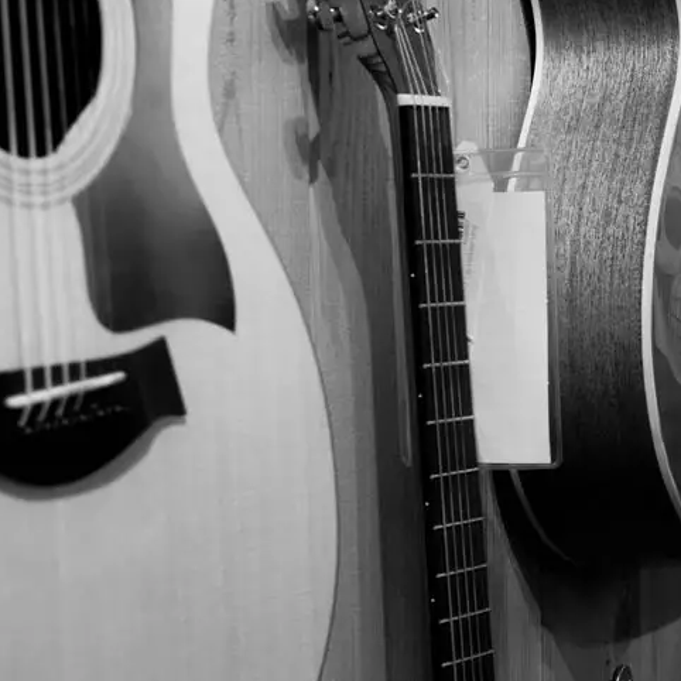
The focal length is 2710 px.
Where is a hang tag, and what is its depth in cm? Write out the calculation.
Position in the image: (507, 307)
Edge pixels: (493, 151), (517, 466)
Size in the image = sqrt((517 - 493)**2 + (466 - 151)**2) = 316 px
True size ~ 19.3 cm
Depth = focal length * true size / size in the image = 2710 * 19.3 / 316 = 165.5 cm
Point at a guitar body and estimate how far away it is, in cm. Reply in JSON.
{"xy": [678, 180], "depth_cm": 172.6}
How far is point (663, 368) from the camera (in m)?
1.71
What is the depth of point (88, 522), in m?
1.42
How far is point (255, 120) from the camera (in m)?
1.64
